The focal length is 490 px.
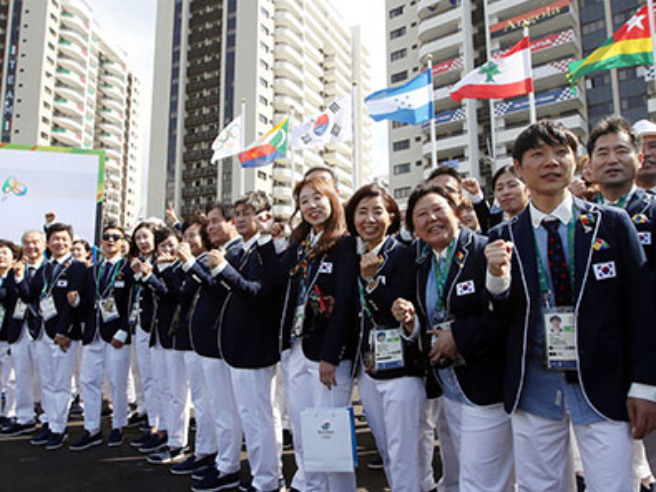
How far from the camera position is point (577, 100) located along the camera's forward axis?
35.3m

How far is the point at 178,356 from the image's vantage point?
16.2 ft

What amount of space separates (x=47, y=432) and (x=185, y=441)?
1.85 m

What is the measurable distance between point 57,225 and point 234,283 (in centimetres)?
363

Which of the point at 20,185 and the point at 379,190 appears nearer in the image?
the point at 379,190

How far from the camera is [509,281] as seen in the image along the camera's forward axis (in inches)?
87.6

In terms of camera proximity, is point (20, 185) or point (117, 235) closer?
point (117, 235)

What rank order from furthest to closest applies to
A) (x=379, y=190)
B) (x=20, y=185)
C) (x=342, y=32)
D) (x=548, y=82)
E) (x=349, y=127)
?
(x=342, y=32) → (x=548, y=82) → (x=20, y=185) → (x=349, y=127) → (x=379, y=190)

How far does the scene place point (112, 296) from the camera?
17.6 ft

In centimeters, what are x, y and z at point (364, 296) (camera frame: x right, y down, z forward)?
(22, 31, 302)

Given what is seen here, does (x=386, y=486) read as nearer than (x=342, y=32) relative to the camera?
Yes

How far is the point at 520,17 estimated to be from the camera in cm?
3787

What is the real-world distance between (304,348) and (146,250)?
9.89 ft

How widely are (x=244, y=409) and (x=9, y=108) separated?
7882 centimetres

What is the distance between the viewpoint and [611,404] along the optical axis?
1959mm

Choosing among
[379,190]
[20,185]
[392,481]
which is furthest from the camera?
[20,185]

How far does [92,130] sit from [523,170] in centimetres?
8451

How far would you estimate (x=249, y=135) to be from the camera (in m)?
55.6

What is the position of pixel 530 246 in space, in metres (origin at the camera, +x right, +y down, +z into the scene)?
(0.95, 0.00, 2.31)

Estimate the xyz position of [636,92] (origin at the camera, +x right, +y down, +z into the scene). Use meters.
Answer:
(21.08, -10.51, 33.38)

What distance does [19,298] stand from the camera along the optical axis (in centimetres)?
605

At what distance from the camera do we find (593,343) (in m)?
2.03

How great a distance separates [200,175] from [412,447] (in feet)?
185
